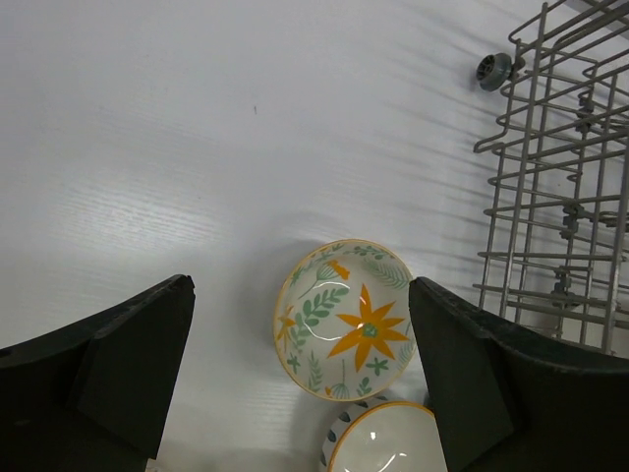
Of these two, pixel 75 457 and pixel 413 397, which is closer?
pixel 75 457

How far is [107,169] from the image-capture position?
0.29m

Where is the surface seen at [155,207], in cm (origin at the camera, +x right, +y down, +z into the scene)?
(-12.4, -2.6, 29.5)

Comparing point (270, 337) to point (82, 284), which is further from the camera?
point (270, 337)

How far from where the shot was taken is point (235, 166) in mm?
315

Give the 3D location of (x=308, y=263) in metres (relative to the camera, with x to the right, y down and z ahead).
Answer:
(-0.007, 0.016, 0.279)

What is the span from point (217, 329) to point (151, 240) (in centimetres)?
8.6

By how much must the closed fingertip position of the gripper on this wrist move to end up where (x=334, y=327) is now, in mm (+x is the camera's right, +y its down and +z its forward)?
(21, 57, 179)

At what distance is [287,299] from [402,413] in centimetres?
13.5

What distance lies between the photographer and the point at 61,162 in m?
0.28

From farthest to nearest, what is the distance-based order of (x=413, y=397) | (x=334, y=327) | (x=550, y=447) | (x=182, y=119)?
(x=413, y=397) > (x=334, y=327) > (x=182, y=119) > (x=550, y=447)

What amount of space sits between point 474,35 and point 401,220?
214 mm

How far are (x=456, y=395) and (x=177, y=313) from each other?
92 millimetres

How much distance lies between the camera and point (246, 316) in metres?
0.31

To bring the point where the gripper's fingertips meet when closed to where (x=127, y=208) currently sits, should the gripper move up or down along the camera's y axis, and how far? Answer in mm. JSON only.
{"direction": "up", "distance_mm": 41}

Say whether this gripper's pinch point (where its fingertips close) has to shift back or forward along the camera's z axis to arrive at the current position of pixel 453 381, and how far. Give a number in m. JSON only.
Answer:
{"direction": "back", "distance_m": 0.048}

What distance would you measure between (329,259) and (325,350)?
0.08 meters

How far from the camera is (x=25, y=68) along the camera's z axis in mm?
271

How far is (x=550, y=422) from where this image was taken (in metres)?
0.06

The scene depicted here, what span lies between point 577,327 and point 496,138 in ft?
0.66

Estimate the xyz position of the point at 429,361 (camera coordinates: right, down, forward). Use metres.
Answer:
(0.036, 0.038, 0.123)

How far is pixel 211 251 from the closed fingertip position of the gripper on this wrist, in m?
0.18

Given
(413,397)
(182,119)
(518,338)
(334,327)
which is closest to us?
(518,338)

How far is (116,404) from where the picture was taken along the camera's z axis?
3.65 inches

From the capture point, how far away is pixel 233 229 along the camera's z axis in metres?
0.31

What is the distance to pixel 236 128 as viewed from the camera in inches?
12.47

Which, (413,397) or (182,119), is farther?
(413,397)
